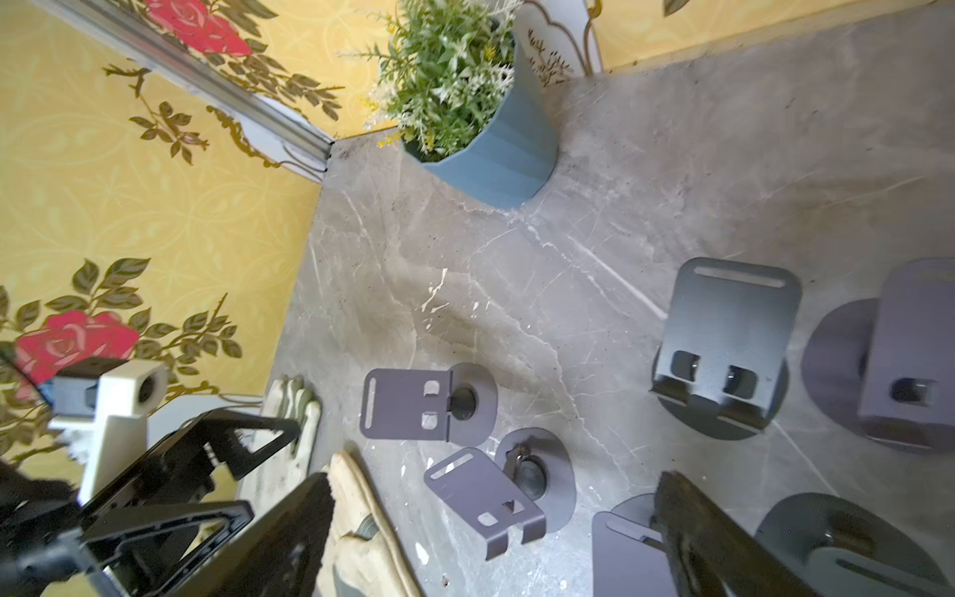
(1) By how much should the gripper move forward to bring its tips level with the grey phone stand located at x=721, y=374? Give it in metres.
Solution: 0.097
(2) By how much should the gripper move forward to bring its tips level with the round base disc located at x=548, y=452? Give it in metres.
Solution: 0.158
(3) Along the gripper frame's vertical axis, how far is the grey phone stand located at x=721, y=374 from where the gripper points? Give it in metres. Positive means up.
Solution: -0.036
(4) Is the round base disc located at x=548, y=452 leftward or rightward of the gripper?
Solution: right
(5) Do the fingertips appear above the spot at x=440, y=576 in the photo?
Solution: yes
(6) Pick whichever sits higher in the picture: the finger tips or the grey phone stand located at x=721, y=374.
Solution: the grey phone stand located at x=721, y=374
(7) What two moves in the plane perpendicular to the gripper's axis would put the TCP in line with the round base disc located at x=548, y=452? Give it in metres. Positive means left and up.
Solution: [-0.055, -0.170]
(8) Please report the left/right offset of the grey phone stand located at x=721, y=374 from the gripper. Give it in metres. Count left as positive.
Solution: -0.135
